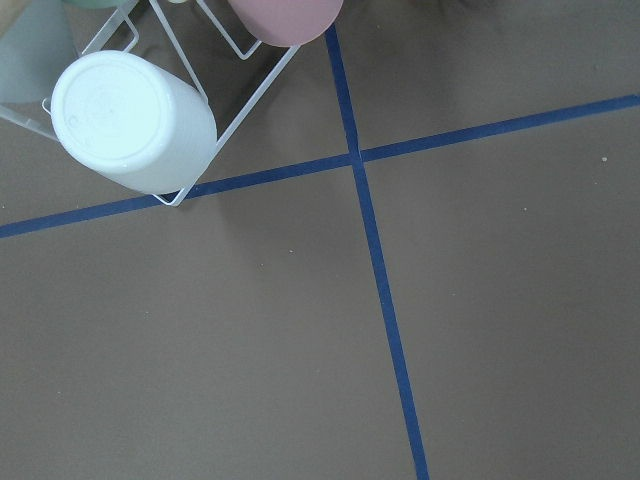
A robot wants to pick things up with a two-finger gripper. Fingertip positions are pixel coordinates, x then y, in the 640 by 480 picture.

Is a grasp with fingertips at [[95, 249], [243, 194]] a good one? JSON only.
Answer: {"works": false, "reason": "misses"}

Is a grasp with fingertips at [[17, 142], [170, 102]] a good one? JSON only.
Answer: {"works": false, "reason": "finger_hits_object"}

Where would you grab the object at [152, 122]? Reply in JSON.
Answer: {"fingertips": [[99, 193], [181, 58]]}

